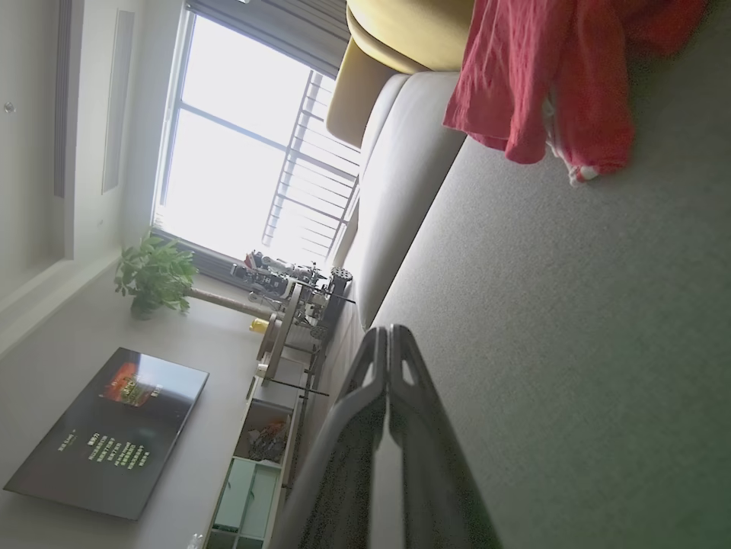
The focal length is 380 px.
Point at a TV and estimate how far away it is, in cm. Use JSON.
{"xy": [90, 470], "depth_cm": 239.1}
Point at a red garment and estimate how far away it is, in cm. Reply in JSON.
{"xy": [547, 44], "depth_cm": 18.2}
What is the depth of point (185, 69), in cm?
358.0
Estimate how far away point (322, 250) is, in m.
4.59
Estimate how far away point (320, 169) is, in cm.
413.1
